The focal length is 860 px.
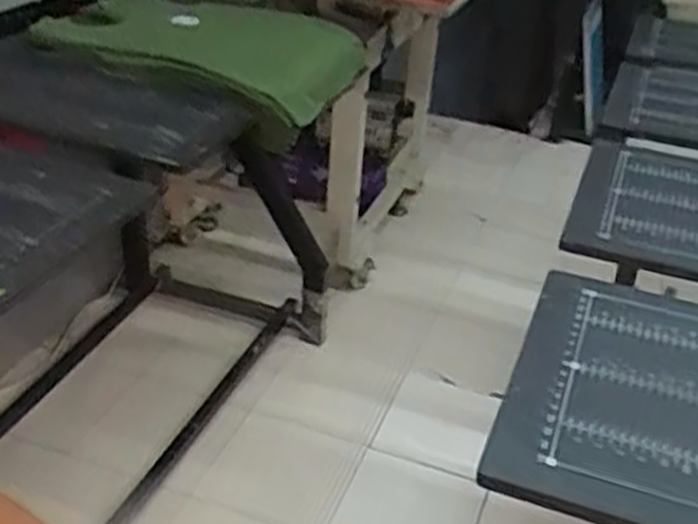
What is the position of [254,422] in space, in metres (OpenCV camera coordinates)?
(-0.208, 0.352, 1.900)

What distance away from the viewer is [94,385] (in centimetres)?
201.7

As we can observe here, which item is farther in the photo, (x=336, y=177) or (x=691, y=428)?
(x=336, y=177)

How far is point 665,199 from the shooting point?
119.4 centimetres

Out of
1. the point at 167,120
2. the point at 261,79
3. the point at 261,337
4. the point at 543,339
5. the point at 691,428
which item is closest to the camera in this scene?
the point at 691,428

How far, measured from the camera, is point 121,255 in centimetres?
222.5

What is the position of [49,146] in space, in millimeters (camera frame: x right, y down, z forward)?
(-435, -168, 1256)

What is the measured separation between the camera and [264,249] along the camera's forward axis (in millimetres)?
2429

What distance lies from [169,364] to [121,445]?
219mm

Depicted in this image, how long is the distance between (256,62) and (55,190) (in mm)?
568

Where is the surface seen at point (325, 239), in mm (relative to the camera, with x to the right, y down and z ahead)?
(-61, -59, 2287)

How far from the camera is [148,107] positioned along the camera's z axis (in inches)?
53.48

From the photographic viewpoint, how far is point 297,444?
1861 mm

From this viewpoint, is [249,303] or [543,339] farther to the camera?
[249,303]

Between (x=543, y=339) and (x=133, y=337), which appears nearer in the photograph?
(x=543, y=339)

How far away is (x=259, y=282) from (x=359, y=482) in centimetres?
65.5

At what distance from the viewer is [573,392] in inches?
34.39

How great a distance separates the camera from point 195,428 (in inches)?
76.22

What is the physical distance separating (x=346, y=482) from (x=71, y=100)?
0.934 m

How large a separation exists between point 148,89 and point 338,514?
921 millimetres

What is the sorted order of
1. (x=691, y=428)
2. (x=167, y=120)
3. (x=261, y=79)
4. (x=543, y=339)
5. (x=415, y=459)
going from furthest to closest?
1. (x=415, y=459)
2. (x=261, y=79)
3. (x=167, y=120)
4. (x=543, y=339)
5. (x=691, y=428)

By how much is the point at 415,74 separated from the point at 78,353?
1.176 meters

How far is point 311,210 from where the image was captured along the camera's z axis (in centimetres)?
230.7
